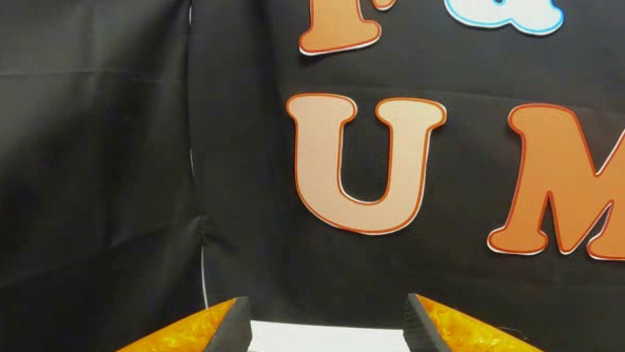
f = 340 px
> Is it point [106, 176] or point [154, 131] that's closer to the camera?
point [106, 176]
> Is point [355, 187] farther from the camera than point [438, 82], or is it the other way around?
point [355, 187]
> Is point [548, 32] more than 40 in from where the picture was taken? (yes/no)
no
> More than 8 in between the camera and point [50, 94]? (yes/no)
yes
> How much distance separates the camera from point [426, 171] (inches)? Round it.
around 24 in
